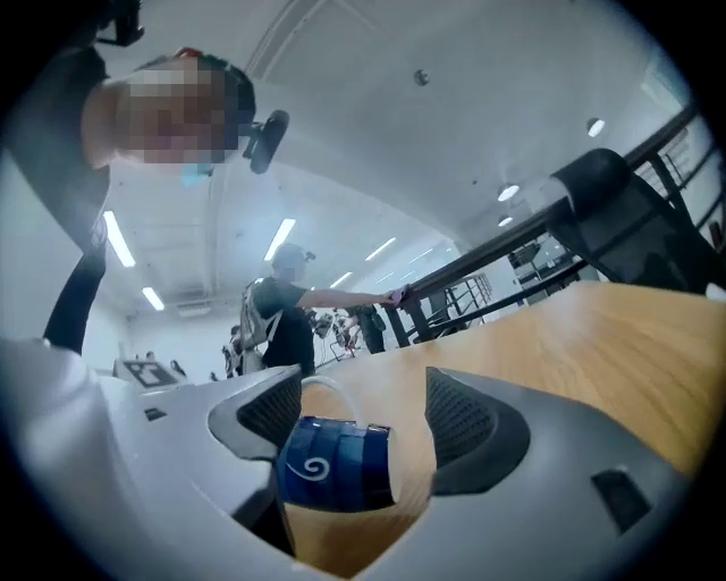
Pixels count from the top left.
Calculate the distance from point [208, 289] to point [379, 368]. Report lengths in feet. Round it. Number only.
Answer:
19
Looking at this photo, what's the depth of point [425, 243] in feet? Round it. Number only.
Answer:
17
What is the depth value of point [379, 368] in feet? Round it. Number only.
Answer:
2
distance point [425, 243] and point [306, 139]
Report lengths in feet. Round it. Number only.
Answer:
16
How far into the scene is point [306, 139], counting from the camera in feet? Round it. Number only.
Answer:
3
How far from the camera would you say point [488, 176] is in feet? Round it. Number only.
Answer:
10
Find the real distance, not the image one, between point [469, 339] and point [208, 236]. Report lengths in feet. Round it. Number only.
Answer:
13
Point [469, 339] and point [208, 289]: which is further from the camera?
Answer:
point [208, 289]
